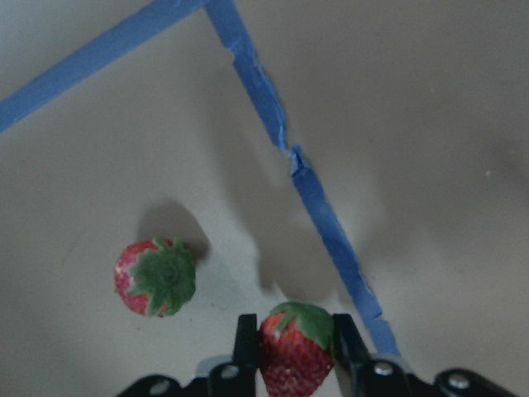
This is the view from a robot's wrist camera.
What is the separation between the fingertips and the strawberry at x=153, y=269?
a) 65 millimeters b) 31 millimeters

a

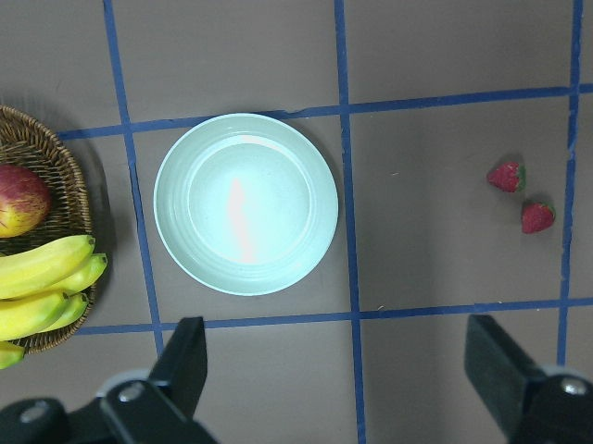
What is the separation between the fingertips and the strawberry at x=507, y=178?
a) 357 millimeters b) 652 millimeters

a

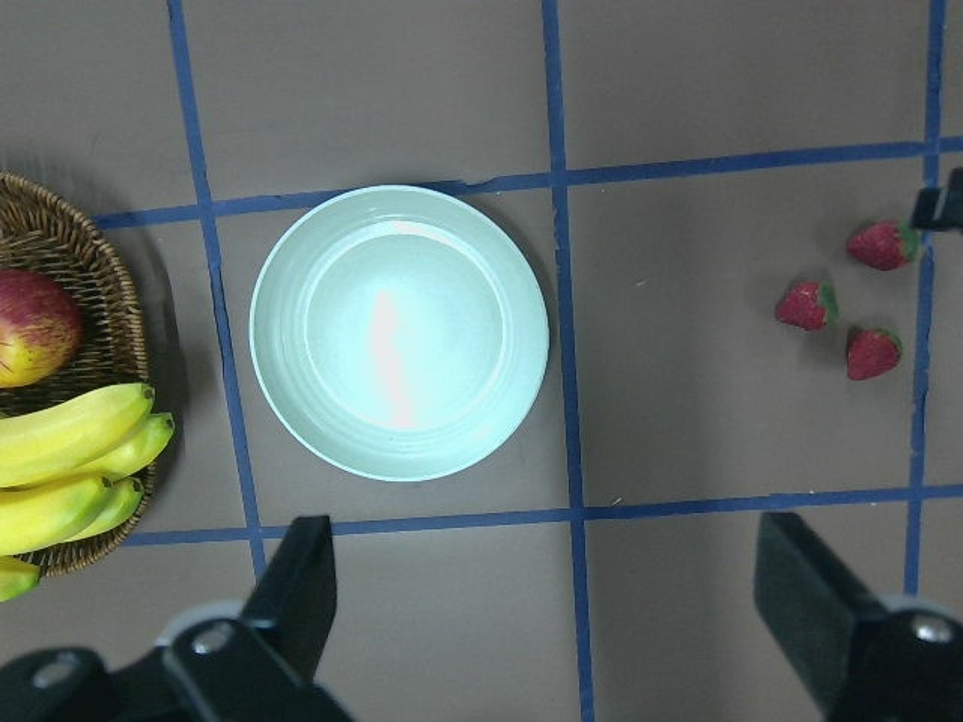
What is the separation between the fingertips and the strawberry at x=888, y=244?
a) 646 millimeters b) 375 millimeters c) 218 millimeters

b

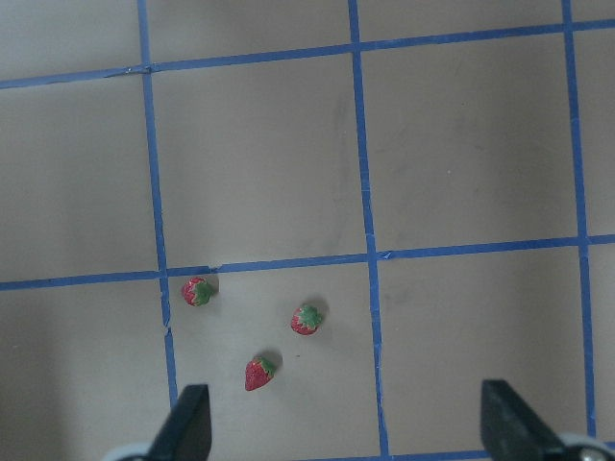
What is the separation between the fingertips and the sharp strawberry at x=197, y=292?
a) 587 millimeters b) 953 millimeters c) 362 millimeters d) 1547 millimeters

c

